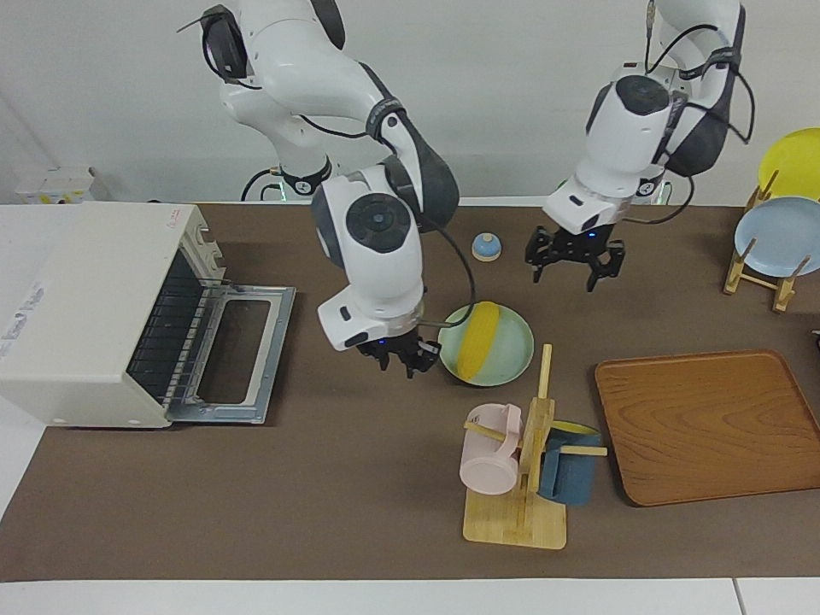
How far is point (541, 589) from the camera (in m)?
0.776
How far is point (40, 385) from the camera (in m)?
0.751
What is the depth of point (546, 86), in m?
1.682
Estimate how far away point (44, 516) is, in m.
0.821
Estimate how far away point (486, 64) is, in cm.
161.4
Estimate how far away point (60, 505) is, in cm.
83.4
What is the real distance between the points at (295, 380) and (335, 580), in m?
0.353
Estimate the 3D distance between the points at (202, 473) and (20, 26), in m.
1.450
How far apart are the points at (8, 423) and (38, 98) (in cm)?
124.0
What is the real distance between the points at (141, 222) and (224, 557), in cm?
57.7
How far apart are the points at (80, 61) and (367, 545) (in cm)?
165.5
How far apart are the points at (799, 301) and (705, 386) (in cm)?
32.1
